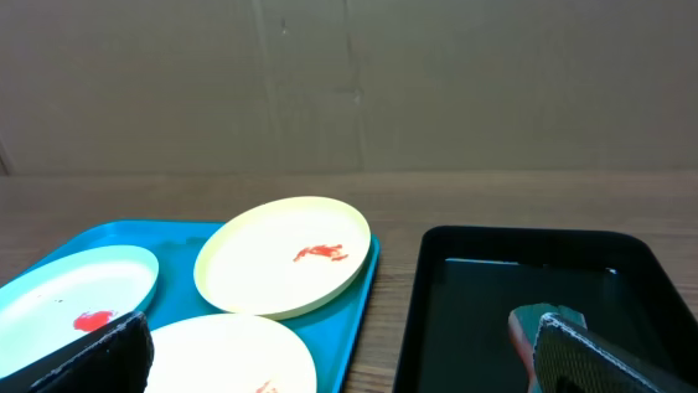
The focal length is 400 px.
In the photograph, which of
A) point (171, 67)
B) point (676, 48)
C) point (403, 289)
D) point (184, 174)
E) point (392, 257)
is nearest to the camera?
point (403, 289)

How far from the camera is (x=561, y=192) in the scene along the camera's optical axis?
519mm

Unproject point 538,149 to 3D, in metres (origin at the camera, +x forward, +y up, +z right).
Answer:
(0.576, 0.067, 0.270)

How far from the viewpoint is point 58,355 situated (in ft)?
0.23

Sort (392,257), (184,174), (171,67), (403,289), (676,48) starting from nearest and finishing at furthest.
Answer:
(403,289)
(392,257)
(676,48)
(171,67)
(184,174)

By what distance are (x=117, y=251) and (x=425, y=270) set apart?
14.22 inches

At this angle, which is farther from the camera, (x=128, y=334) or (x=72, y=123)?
(x=72, y=123)

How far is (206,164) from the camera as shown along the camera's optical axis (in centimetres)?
73.2

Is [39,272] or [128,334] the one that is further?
[39,272]

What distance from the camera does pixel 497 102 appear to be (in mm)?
561

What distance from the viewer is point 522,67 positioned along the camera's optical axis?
535 millimetres

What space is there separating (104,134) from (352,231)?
59.4 cm

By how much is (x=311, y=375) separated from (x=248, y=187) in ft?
1.39

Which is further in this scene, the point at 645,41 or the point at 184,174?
the point at 184,174

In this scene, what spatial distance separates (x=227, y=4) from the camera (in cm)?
59.6

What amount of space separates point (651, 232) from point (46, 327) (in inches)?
24.30

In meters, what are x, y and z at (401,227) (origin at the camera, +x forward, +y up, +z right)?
(0.487, -0.037, 0.062)

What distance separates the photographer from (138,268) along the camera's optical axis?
0.45 meters

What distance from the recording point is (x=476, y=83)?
0.56 m

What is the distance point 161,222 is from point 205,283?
0.18m

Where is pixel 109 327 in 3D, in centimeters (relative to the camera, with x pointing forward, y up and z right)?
(8.0, -2.7, -4.9)

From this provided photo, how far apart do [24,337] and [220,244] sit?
198mm

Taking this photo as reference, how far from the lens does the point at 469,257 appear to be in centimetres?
39.4
